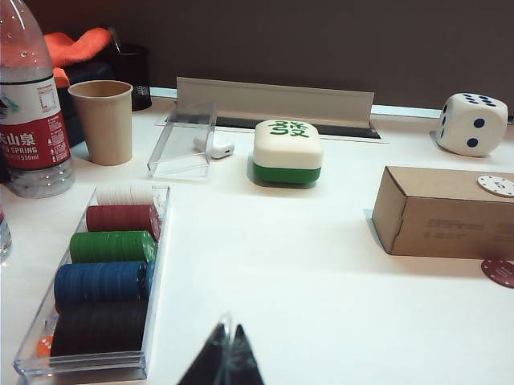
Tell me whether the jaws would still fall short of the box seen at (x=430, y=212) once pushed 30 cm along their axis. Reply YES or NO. NO
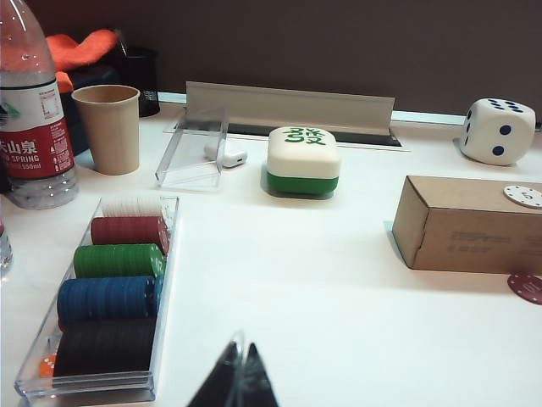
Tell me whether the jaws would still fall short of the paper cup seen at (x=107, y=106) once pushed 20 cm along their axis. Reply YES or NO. YES
